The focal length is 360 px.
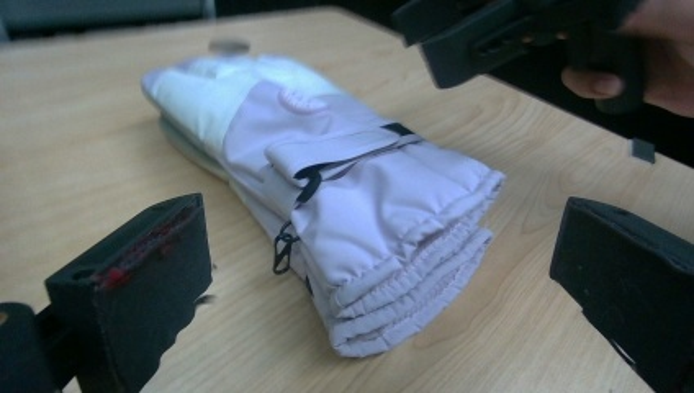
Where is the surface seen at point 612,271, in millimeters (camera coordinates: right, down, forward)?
(55, 15, 73)

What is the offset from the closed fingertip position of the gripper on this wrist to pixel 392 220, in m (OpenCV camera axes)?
(0.010, 0.003, 0.040)

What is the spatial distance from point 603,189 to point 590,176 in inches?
0.67

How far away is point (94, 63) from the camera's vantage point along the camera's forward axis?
1.174ft

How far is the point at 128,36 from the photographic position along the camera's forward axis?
1.365 feet

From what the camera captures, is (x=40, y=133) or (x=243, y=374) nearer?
(x=243, y=374)

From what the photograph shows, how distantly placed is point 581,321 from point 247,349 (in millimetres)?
184

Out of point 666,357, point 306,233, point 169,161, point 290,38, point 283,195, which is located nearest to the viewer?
point 666,357

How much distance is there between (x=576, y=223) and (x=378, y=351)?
115 millimetres

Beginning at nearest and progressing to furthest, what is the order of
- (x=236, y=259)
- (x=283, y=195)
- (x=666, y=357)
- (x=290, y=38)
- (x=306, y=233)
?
1. (x=666, y=357)
2. (x=306, y=233)
3. (x=283, y=195)
4. (x=236, y=259)
5. (x=290, y=38)

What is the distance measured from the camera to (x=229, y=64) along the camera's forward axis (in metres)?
0.240

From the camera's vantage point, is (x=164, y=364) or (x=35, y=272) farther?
(x=35, y=272)

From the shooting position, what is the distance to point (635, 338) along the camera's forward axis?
0.068 m

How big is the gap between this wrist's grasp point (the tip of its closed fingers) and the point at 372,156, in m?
0.070

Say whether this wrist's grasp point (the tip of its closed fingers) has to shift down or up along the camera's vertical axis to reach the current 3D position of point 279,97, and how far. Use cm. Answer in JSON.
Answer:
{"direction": "up", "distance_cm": 6.5}

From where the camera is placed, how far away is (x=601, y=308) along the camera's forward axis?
7.6cm

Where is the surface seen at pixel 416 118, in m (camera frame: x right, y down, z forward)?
(0.069, -0.078, 0.354)

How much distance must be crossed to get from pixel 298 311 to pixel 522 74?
1.528 feet

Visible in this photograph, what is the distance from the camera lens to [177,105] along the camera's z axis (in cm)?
23.1

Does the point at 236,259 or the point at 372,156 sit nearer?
the point at 372,156

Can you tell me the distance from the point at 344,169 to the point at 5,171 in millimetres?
232

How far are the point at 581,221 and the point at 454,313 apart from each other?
131 mm

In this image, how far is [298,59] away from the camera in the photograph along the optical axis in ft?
1.399

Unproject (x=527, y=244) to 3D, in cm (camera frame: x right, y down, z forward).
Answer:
(12.4, 3.3, 24.3)

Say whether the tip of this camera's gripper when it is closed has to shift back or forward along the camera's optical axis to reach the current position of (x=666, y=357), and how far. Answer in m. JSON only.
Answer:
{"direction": "back", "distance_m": 0.050}

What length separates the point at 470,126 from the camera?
355 mm

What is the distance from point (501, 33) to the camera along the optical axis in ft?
0.485
